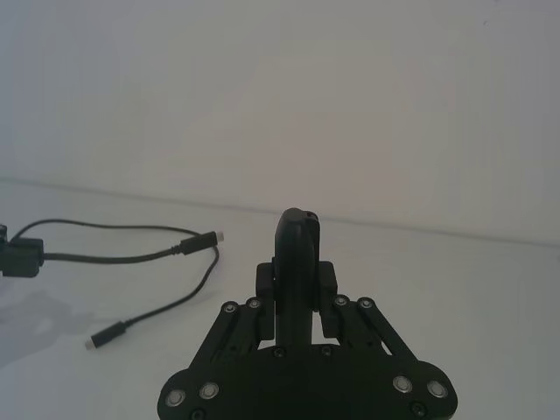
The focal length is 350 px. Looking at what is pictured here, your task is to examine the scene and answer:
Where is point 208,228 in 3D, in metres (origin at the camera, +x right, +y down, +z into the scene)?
(-0.103, 0.026, 0.485)

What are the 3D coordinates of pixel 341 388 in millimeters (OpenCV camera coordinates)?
(17, 52, 99)

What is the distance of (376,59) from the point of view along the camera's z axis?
0.43 meters

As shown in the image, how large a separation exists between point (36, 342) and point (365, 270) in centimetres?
33.0

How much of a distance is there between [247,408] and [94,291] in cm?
33.1

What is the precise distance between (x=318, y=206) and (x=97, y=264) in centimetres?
32.4

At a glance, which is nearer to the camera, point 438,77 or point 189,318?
point 189,318

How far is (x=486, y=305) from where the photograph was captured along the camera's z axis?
13.22 inches

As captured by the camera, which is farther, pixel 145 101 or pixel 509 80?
pixel 145 101

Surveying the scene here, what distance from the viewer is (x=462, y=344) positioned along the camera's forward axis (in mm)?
294

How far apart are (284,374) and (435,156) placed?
0.45 metres

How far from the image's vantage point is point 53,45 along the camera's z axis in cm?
51.7

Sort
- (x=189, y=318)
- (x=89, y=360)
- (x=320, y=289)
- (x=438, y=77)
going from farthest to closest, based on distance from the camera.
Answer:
(x=438, y=77), (x=189, y=318), (x=89, y=360), (x=320, y=289)

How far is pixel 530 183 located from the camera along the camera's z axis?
46.4 cm

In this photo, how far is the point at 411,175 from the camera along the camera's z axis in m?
0.50

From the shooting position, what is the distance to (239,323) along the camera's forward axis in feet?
0.45

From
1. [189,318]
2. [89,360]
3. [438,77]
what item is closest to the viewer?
[89,360]

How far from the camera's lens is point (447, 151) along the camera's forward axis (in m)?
0.47

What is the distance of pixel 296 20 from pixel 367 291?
0.34 m

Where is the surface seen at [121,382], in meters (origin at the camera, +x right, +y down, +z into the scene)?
(-0.126, 0.136, 0.268)

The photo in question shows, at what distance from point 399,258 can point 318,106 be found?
9.10 inches

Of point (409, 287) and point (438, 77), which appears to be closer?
point (409, 287)

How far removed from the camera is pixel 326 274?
15.8 cm
